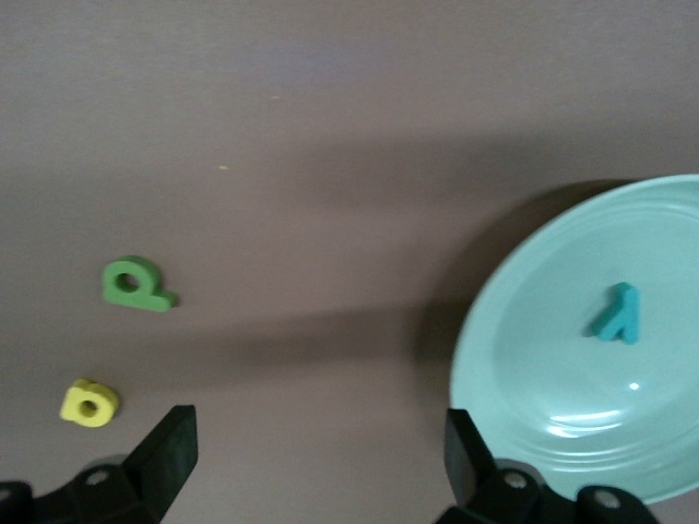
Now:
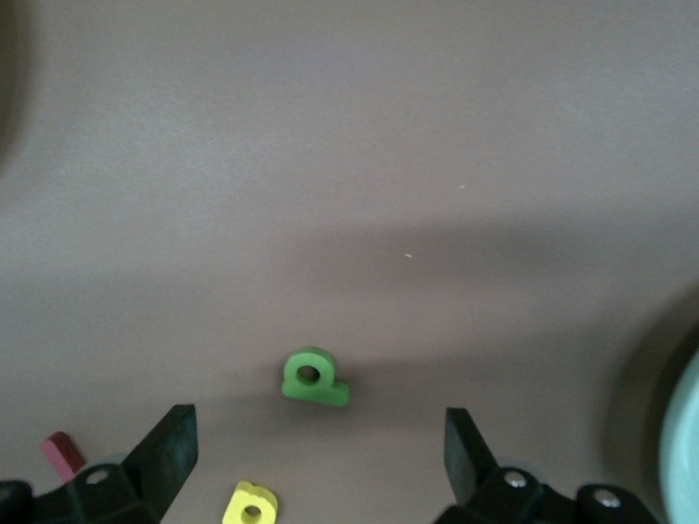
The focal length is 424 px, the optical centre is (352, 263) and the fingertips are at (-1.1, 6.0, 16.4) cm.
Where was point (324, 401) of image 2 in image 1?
[143, 307]
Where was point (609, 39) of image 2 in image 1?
out of view
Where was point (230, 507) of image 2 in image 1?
[67, 401]
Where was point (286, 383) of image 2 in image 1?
[105, 289]
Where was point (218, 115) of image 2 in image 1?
out of view
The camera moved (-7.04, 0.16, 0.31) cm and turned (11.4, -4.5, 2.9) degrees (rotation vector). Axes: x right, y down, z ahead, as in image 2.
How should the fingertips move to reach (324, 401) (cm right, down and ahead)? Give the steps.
Match in image 1: (143, 307)
Lens distortion: small
Corrected for the turn = (143, 307) rotated by (-11.4, 4.5, -2.9) degrees = (180, 402)
Disparity in x = 180 − 324 = -144 px
Pixels from centre = 180 − 352 = -172 px
Depth = (focal length × move right − pixels from centre × move ahead) / disparity = (424 × (-7.04) − (-172) × 0.31) / (-144) = (-2984.96 − (-53.32)) / (-144) = -2931.64 / (-144) = 20.4 cm
Right of the camera = (x − centre x) × depth / focal length = (324 − 352) × 20.4 / 424 = -1.3 cm
Down from the camera = (y − centre y) × depth / focal length = (401 − 263) × 20.4 / 424 = 6.6 cm
From the fingertips = (right, down, depth) − fingertips = (-1.3, 6.6, 20.4) − (-1.1, 6.0, 16.4) = (-0.2, 0.6, 4.0) cm
If I closed now, would that point be between the fingertips? no
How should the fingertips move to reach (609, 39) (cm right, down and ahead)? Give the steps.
Match in image 1: out of view, so can't triangulate
Depth ≈ 18.4 cm
Right of the camera ≈ 11.3 cm
Down from the camera ≈ -9.9 cm
From the fingertips = (right, down, depth) − fingertips = (11.3, -9.9, 18.4) − (-1.1, 6.0, 16.4) = (12.4, -15.9, 2.0) cm
If I closed now, would that point be between the fingertips? no
